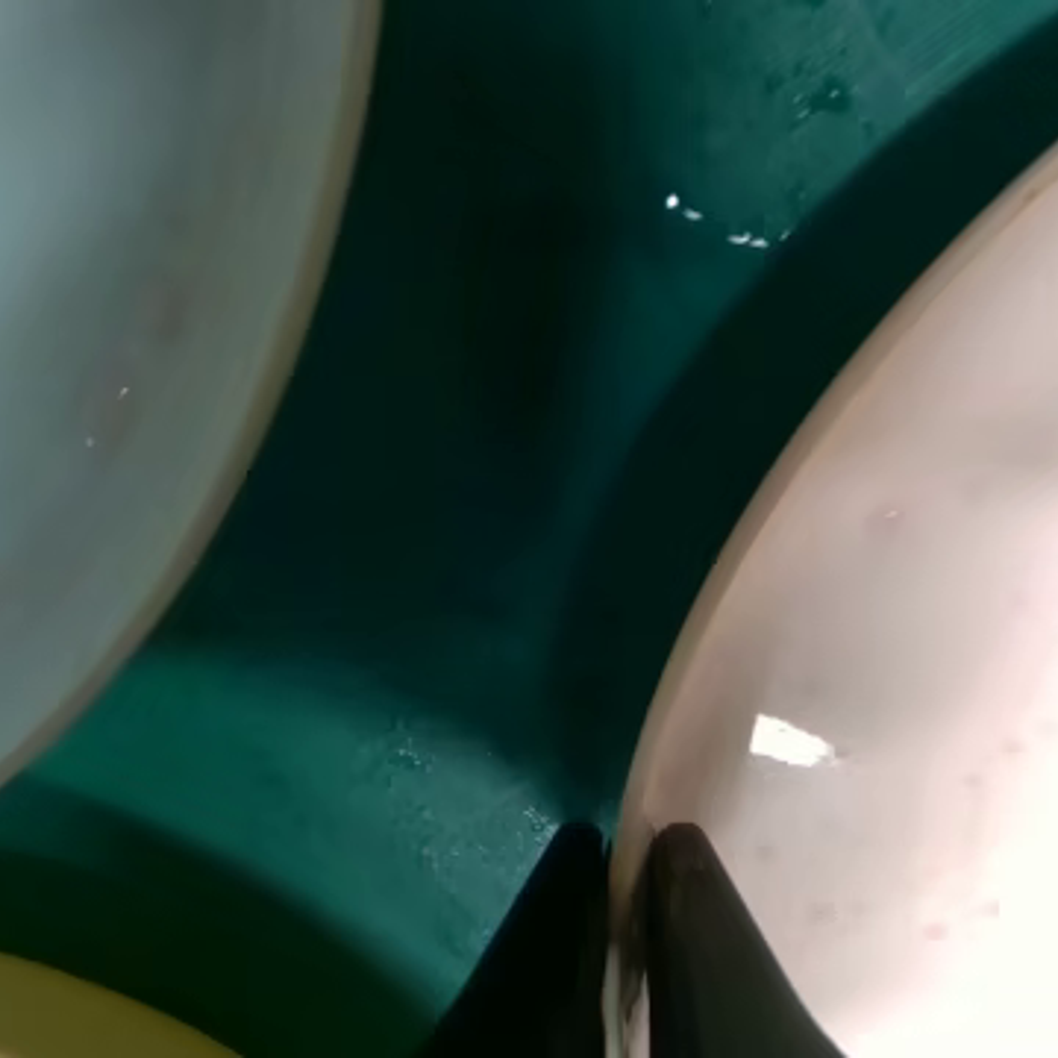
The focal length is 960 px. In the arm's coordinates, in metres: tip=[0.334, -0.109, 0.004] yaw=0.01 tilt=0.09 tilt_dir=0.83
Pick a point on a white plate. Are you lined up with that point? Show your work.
White plate: at (13, 189)
Spot straight below the gripper: (612, 813)
Offset right in the image ≈ -0.048 m
Offset up in the image ≈ 0.063 m
Image right, in the arm's axes = (cos(yaw), sin(yaw)) = (cos(0.01), sin(0.01)) = (1.000, 0.010)
Image up, in the arm's axes = (-sin(yaw), cos(yaw)) = (-0.010, 1.000)
Move = offset right × image right + offset up × image up = -0.048 × (1.000, 0.010) + 0.063 × (-0.010, 1.000) = (-0.049, 0.063) m
New position = tip + move = (0.334, -0.109) + (-0.049, 0.063) = (0.285, -0.046) m
Length of the move = √((-0.049)² + 0.063²) = 0.080 m
Lined up (within 0.02 m)? 0.080 ≥ 0.02, so no
